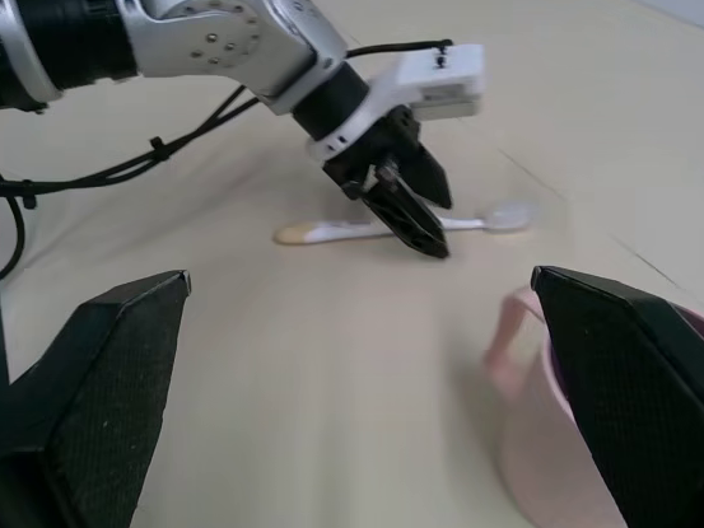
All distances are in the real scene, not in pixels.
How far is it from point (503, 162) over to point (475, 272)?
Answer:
13.7 centimetres
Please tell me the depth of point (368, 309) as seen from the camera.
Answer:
33.8 centimetres
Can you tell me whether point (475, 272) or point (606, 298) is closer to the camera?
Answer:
Point (606, 298)
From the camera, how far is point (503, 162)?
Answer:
44.5 centimetres
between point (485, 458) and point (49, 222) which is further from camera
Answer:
Point (49, 222)
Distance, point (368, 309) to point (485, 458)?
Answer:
11.7 centimetres
